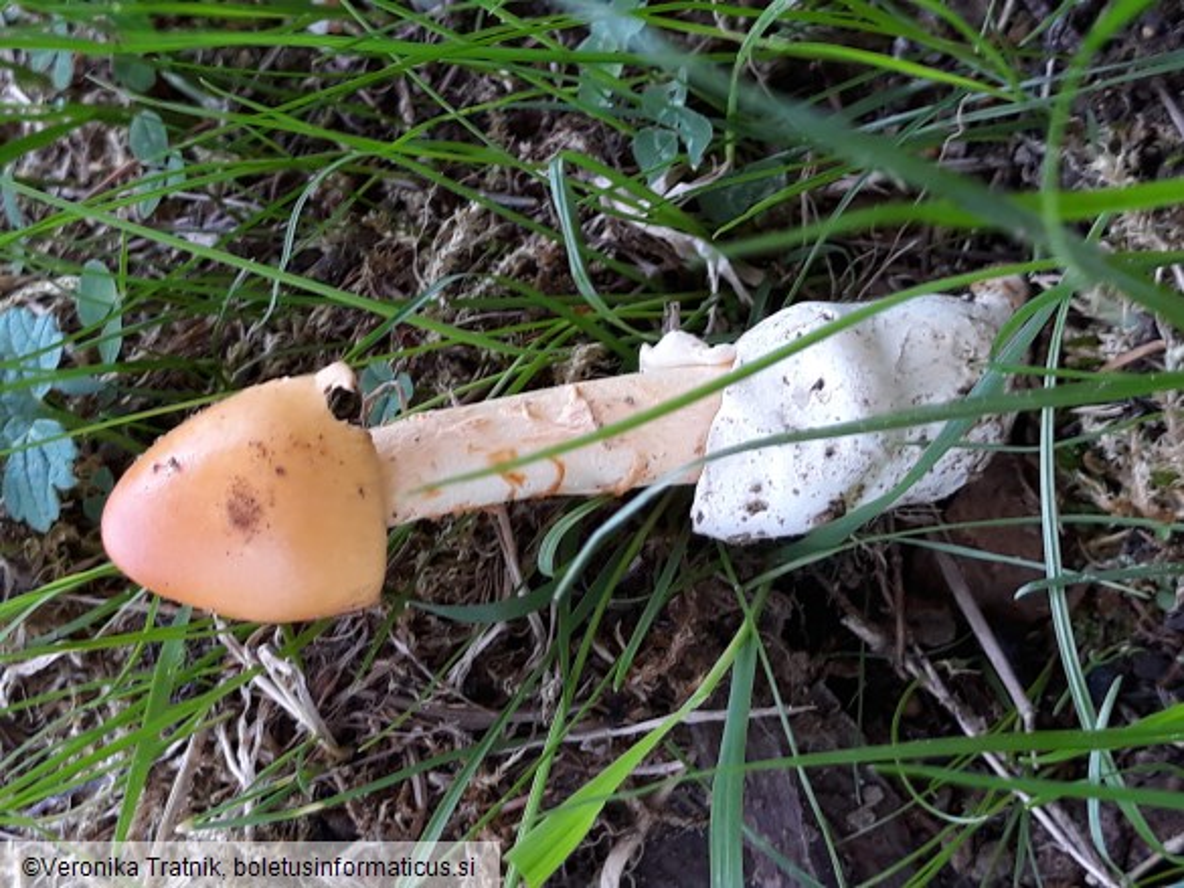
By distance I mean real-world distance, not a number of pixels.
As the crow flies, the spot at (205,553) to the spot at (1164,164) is 0.164 m.
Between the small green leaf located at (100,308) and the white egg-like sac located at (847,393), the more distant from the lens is the small green leaf.
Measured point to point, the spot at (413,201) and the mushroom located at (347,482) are 0.100 m apart.
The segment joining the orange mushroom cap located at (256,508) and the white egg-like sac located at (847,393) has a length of 0.090 m.
